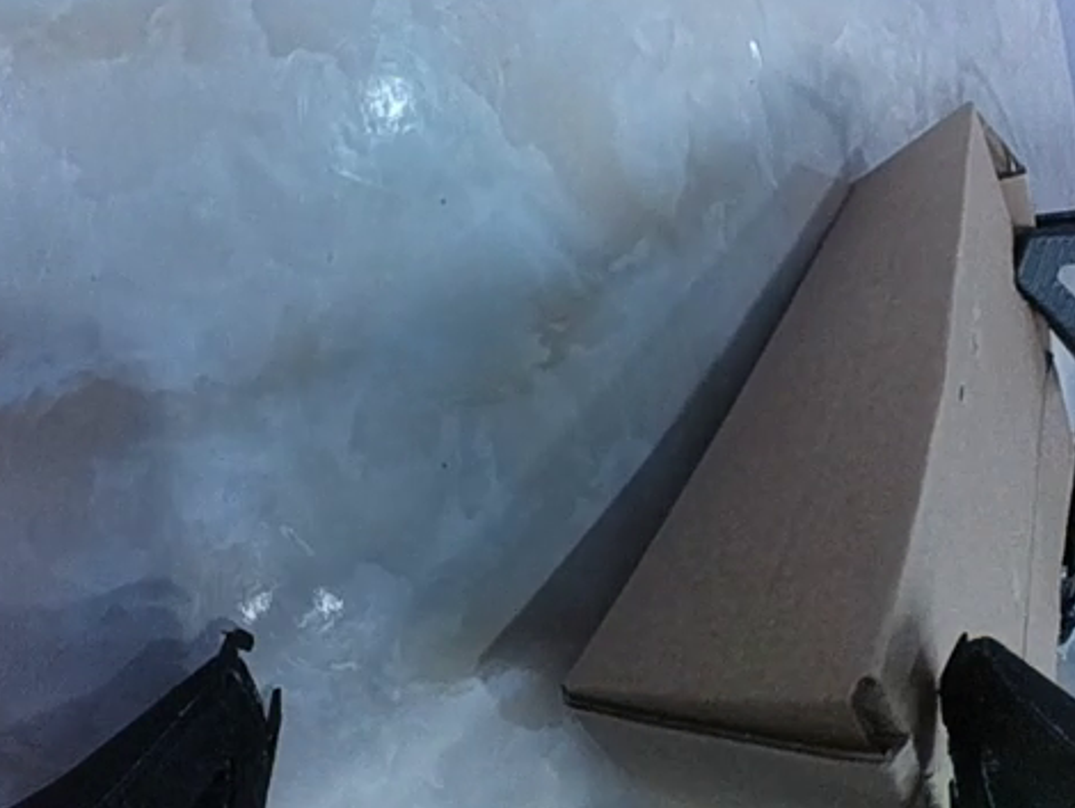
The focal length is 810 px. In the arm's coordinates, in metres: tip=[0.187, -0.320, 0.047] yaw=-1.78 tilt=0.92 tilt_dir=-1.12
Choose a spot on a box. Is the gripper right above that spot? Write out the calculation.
Box: pixel (872, 511)
Going straight down, the gripper lands at: (417, 625)
Gap right in the picture: about 0.041 m
Gap up in the picture: about 0.019 m
Picture right, in the arm's axes = (cos(yaw), sin(yaw)) = (cos(-1.78), sin(-1.78)) = (-0.208, -0.978)
Picture up, in the arm's axes = (-sin(yaw), cos(yaw)) = (0.978, -0.208)
Move = gap right * picture right + gap up * picture up = 0.041 * (-0.208, -0.978) + 0.019 * (0.978, -0.208) = (0.010, -0.044) m
New position = tip + move = (0.187, -0.320) + (0.010, -0.044) = (0.197, -0.364) m
Length of the move = sqrt(0.010^2 + (-0.044)^2) = 0.045 m
Lined up (within 0.02 m)? 0.045 >= 0.02, so no
